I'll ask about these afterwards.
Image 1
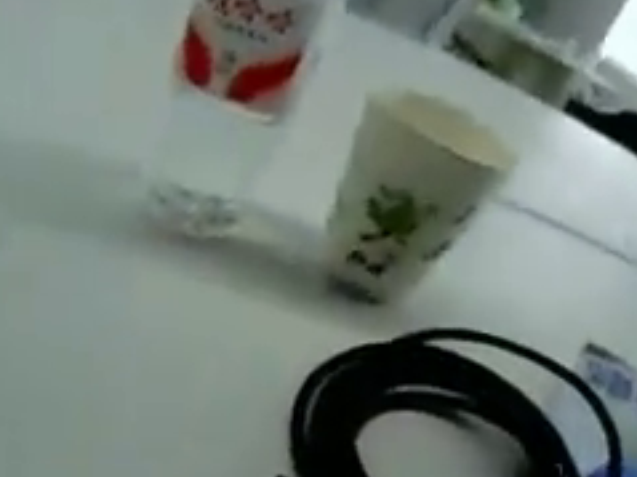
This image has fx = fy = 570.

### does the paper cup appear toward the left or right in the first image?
Right

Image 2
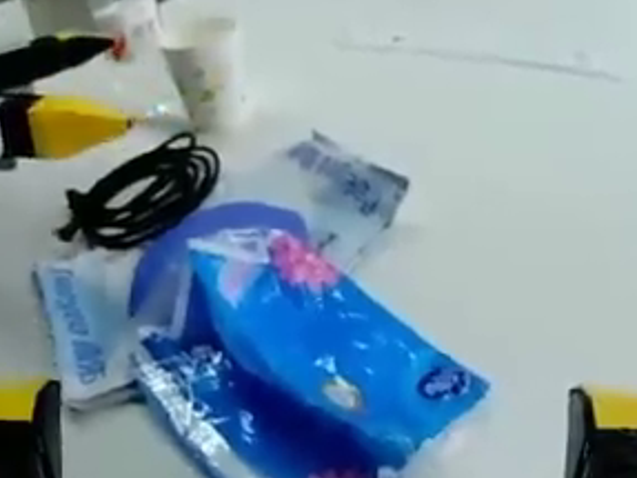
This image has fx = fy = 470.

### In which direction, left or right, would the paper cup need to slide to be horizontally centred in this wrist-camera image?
Right

